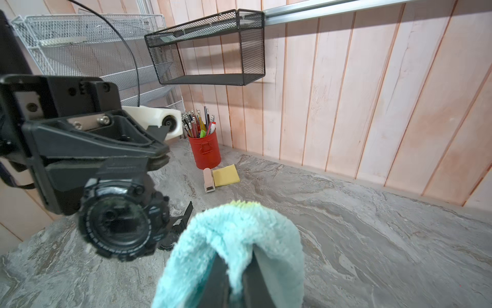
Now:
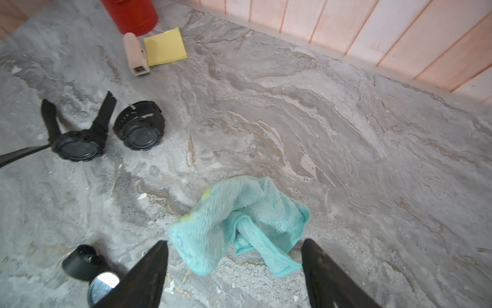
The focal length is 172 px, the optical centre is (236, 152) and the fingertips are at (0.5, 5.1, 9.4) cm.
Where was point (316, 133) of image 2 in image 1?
[346, 236]
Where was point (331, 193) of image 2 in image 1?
[377, 294]
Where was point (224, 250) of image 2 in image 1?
out of view
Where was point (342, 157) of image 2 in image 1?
[377, 259]
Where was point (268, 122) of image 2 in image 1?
[304, 226]
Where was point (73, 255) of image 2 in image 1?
out of view
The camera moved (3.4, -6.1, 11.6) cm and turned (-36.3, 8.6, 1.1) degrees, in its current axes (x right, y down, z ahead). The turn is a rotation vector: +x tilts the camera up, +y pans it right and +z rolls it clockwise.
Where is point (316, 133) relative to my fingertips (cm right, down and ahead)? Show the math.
Same point in image 1: (346, 236)
Lens distortion: small, but non-square pixels can throw off triangulation
Depth ~ 28.4 cm
Right of the camera ~ 13.3 cm
Down from the camera ~ -2.9 cm
From the fingertips = (right, down, depth) - fingertips = (13.3, -2.9, 28.4) - (0.5, 5.1, 9.4) = (12.8, -8.0, 19.0) cm
Between the fingers? no
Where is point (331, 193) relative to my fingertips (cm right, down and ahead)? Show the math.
Same point in image 1: (377, 294)
Lens distortion: small, but non-square pixels can throw off triangulation
Depth ~ 25.0 cm
Right of the camera ~ 13.9 cm
Down from the camera ~ 5.7 cm
From the fingertips = (right, down, depth) - fingertips = (13.9, 5.7, 25.0) - (0.5, 5.1, 9.4) = (13.4, 0.6, 15.6) cm
Between the fingers? no
